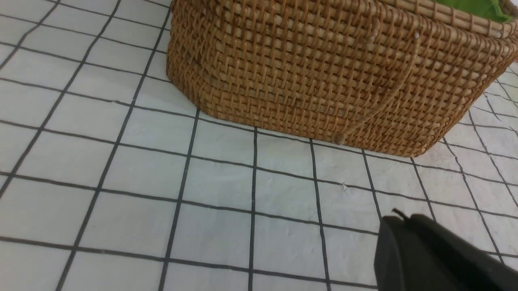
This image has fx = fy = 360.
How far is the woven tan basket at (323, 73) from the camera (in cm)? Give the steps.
Physical size ≈ 24.7 cm
Edges: (168, 78), (496, 78)
Size in pixels = 496 - 168 = 328 px
Depth = focal length · physical size / size in pixels = 360 · 24.7 / 328 = 27.1 cm
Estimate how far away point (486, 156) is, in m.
0.372
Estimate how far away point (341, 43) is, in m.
0.233
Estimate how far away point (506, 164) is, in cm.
37.1
